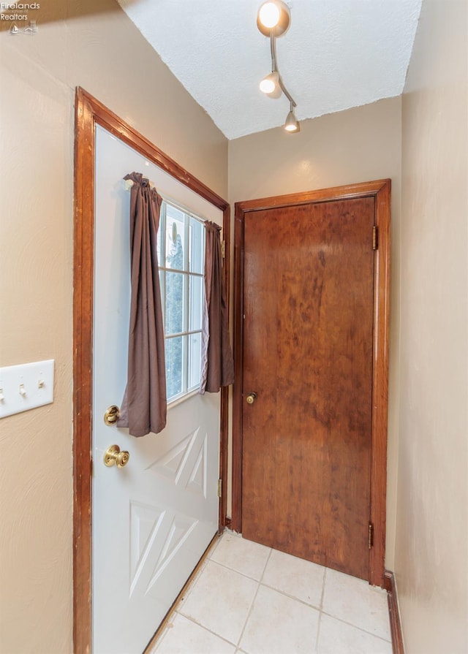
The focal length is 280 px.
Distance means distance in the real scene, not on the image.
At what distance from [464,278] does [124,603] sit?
151 cm

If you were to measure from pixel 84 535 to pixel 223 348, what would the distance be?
96cm

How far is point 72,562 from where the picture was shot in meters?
0.86

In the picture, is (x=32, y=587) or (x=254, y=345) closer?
(x=32, y=587)

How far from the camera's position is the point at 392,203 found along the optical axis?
56.7 inches

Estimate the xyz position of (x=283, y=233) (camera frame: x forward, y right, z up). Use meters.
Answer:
(1.65, 0.29, 0.54)

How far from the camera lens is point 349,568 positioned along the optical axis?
1.54 metres

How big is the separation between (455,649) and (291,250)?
152cm

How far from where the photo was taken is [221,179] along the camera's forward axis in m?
1.73

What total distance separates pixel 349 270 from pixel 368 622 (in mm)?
1674

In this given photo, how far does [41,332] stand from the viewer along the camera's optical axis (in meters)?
0.77

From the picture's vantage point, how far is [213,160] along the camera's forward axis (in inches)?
64.4

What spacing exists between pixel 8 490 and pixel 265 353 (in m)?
1.28

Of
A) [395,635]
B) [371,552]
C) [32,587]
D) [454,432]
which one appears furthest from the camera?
[371,552]

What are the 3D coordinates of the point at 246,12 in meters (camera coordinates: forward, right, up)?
(1.02, 0.04, 1.13)

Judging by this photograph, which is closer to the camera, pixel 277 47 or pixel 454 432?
pixel 454 432

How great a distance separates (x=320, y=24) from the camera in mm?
1066

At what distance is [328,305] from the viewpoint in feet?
5.09

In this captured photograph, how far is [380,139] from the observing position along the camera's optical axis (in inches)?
57.2

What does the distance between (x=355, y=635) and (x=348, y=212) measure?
1.99m

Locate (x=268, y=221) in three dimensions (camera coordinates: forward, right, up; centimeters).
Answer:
(168, 21, 63)

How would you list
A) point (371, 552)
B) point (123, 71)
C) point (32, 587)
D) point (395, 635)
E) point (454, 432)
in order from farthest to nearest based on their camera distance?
point (371, 552)
point (395, 635)
point (123, 71)
point (32, 587)
point (454, 432)

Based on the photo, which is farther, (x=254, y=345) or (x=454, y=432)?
(x=254, y=345)
